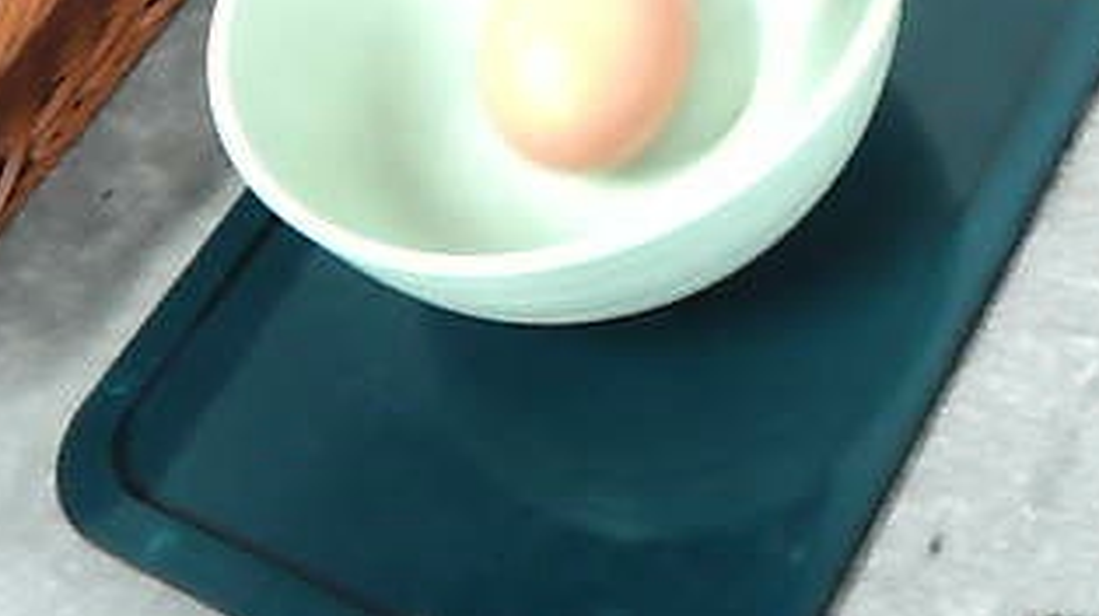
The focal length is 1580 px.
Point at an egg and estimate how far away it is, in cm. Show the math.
Location: (586, 29)
Opposite edges: (481, 45), (691, 45)
Span in the image = 691 - 481 = 210 px
True span ≈ 4.3 cm
Depth = focal length · true span / span in the image = 1580 · 4.3 / 210 = 32.4 cm
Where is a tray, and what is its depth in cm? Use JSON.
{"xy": [624, 509], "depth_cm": 29.9}
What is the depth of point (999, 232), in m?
0.309
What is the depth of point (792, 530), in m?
0.289
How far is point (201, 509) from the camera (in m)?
0.320
